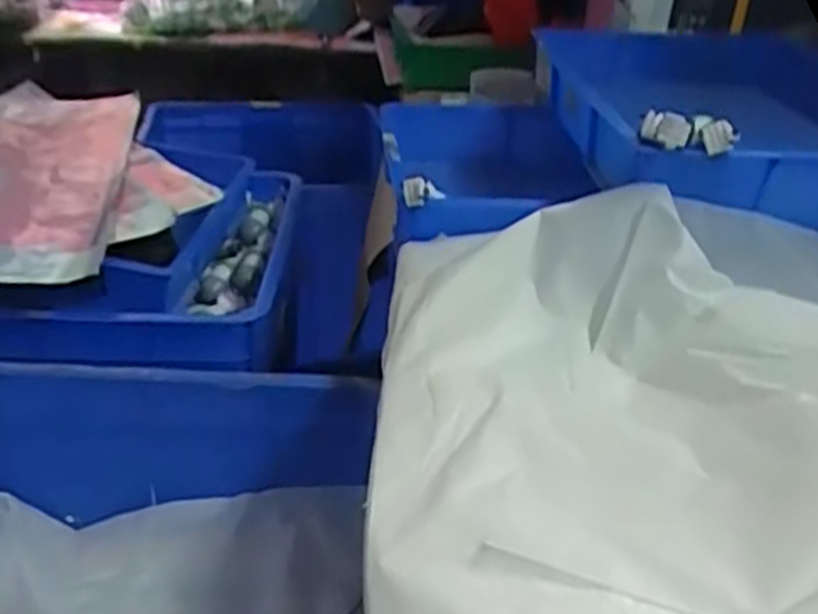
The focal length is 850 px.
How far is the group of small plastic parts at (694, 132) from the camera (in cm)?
71.9
